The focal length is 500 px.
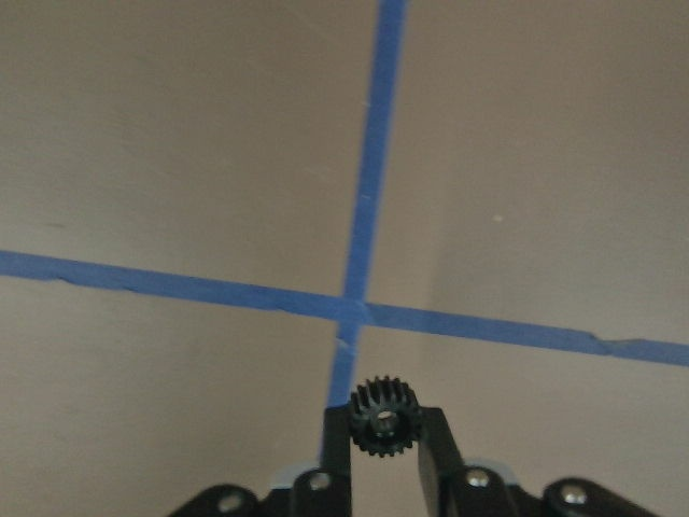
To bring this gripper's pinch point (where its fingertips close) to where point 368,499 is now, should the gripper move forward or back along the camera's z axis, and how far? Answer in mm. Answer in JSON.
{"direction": "back", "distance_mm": 53}

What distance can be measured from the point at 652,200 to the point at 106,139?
0.713ft

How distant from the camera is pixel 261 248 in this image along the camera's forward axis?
0.200 m

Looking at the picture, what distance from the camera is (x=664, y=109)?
0.645 ft

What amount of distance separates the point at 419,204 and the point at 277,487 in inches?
4.83

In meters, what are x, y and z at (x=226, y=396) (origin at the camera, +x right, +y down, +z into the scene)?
(-0.051, 0.059, 0.214)

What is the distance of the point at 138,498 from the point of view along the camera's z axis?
0.223 m

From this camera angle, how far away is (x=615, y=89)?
0.635 feet

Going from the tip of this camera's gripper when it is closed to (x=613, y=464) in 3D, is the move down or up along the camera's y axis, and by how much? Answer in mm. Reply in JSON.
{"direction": "down", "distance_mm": 39}

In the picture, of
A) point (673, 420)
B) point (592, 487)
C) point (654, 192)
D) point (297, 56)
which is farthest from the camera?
point (673, 420)

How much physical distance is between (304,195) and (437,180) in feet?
0.174

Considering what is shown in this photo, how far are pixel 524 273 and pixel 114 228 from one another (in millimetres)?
166

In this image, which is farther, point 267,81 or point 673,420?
point 673,420

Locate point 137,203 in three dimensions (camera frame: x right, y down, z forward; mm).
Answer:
(-81, -21, 193)

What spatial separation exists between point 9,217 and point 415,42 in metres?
0.167

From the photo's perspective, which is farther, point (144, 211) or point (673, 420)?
point (673, 420)

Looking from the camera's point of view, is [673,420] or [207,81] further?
[673,420]

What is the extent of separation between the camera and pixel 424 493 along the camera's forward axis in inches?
4.26

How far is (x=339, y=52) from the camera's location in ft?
0.604

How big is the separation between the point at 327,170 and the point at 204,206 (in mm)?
50

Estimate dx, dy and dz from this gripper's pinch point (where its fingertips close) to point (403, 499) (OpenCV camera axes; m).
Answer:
(0.014, 0.053, 0.069)

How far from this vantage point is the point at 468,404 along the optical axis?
22.2cm

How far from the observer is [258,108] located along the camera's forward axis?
0.187 meters

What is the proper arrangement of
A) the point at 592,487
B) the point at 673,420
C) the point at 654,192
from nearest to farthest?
the point at 592,487
the point at 654,192
the point at 673,420

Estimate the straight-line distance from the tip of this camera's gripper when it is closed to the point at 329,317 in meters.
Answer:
0.062

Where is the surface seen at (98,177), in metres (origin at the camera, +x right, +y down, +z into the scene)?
(-0.094, -0.031, 0.190)

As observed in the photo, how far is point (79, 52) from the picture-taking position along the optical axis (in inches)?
7.05
